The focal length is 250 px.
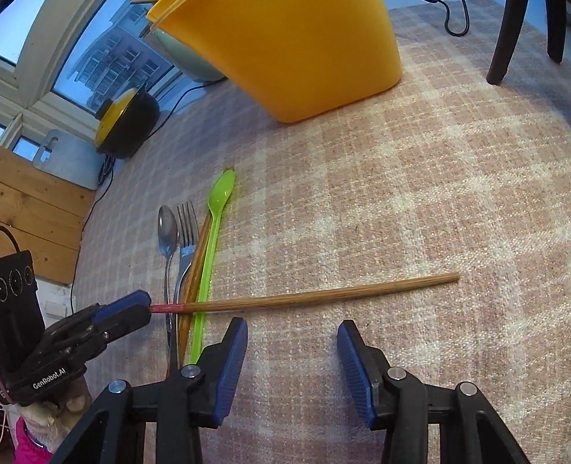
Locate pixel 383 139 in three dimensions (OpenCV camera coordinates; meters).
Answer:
(0.062, -0.061, 0.147)

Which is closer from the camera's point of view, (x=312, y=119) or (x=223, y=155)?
(x=312, y=119)

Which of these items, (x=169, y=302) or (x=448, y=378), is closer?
(x=448, y=378)

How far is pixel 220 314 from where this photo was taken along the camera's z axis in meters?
0.17

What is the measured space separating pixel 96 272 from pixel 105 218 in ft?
0.37

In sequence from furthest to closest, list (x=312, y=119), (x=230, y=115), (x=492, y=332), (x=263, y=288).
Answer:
(x=230, y=115)
(x=312, y=119)
(x=263, y=288)
(x=492, y=332)

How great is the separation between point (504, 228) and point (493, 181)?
29 millimetres

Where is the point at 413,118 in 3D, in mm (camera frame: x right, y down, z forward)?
(84, -78, 141)

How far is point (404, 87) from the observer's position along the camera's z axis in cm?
15.2

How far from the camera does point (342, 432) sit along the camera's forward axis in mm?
98

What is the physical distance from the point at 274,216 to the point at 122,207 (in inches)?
12.55

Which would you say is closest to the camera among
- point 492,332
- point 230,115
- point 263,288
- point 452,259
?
point 492,332

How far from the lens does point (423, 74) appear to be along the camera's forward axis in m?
0.15

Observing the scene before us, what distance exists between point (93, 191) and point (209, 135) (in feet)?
1.76

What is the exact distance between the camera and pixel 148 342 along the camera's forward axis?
20.4cm

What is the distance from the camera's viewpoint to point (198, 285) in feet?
0.61

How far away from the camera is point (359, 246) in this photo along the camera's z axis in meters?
0.13

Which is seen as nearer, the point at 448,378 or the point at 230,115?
the point at 448,378

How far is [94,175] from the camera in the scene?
559mm

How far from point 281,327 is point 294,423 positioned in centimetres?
5.8

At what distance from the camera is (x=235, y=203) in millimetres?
196

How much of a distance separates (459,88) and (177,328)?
286mm

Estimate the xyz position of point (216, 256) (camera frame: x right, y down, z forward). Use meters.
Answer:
(-0.053, 0.018, 0.188)
